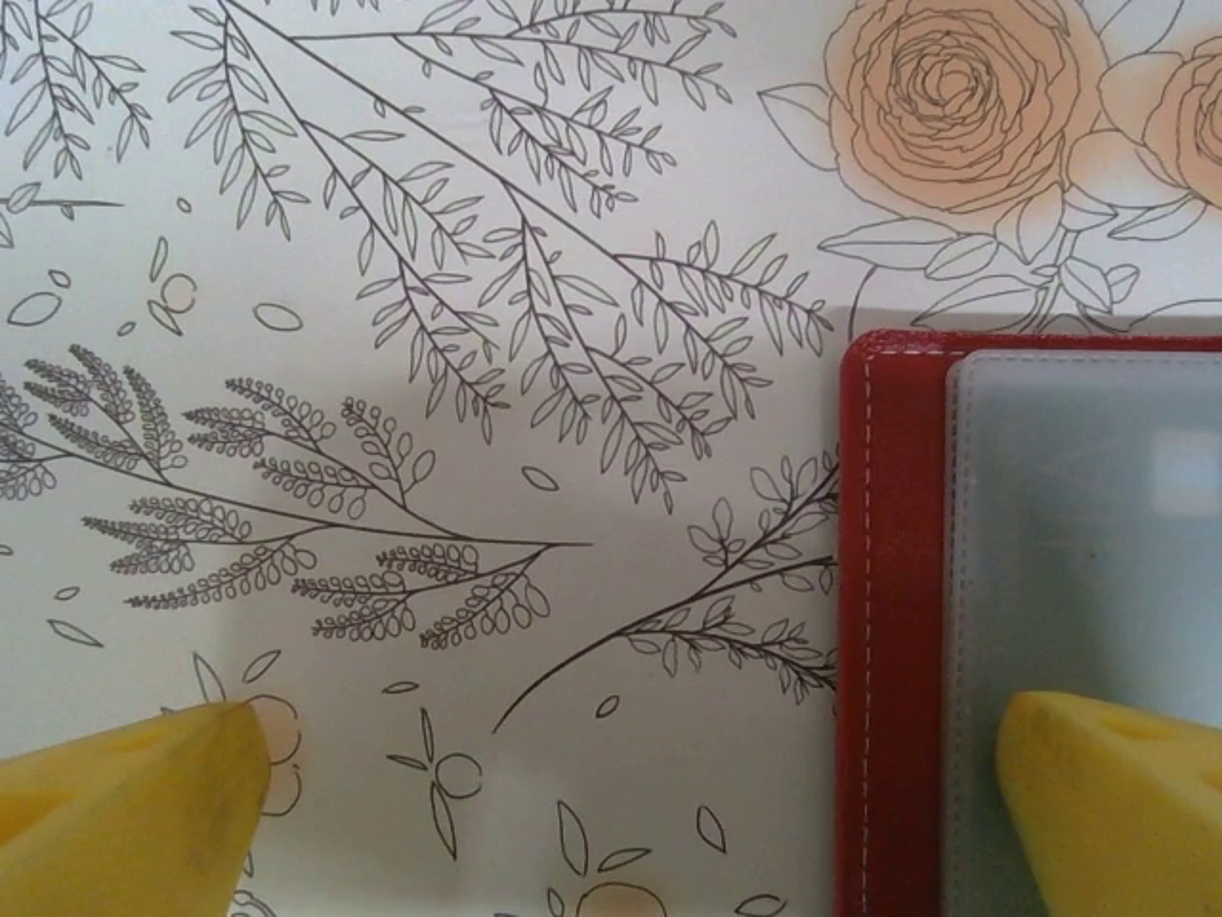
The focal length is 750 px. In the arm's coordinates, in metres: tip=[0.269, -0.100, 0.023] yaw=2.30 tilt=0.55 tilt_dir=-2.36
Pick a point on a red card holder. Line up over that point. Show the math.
Red card holder: pixel (892, 371)
Spot straight below the gripper: (634, 710)
Gap right in the picture ≈ 0.036 m
Gap up in the picture ≈ 0.046 m
Picture right, in the arm's axes = (cos(yaw), sin(yaw)) = (cos(2.30), sin(2.30)) = (-0.666, 0.746)
Picture up, in the arm's axes = (-sin(yaw), cos(yaw)) = (-0.746, -0.666)
Move = gap right * picture right + gap up * picture up = 0.036 * (-0.666, 0.746) + 0.046 * (-0.746, -0.666) = (-0.058, -0.004) m
New position = tip + move = (0.269, -0.100) + (-0.058, -0.004) = (0.211, -0.104) m
Distance to move = sqrt((-0.058)^2 + (-0.004)^2) = 0.058 m
Lined up to begin with (within 0.02 m)? 0.058 >= 0.02, so no
